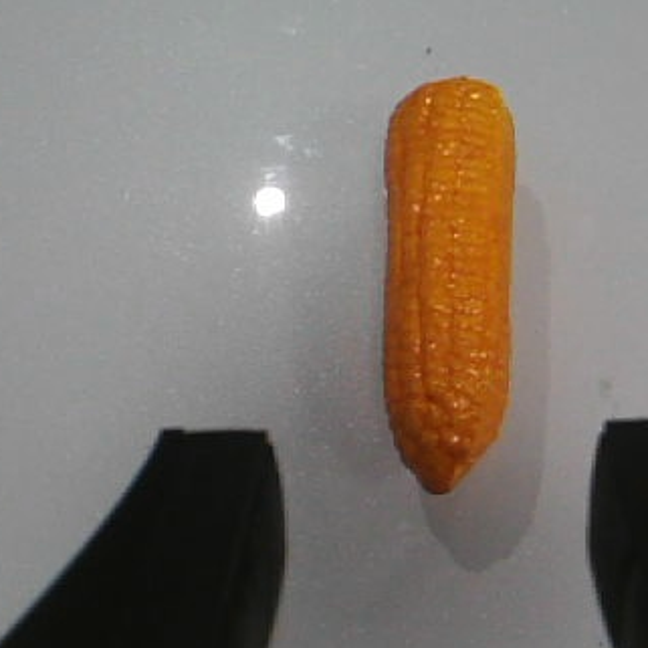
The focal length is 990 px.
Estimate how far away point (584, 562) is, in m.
0.29
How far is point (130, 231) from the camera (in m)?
0.36
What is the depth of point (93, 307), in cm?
34.6
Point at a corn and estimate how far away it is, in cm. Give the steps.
Location: (451, 140)
Opposite edges: (446, 491), (451, 79)
Size in the image = √((451 - 446)² + (491 - 79)²) = 412 px
Actual size ≈ 13.3 cm
Depth = focal length · actual size / size in the image = 990 · 13.3 / 412 = 32.0 cm
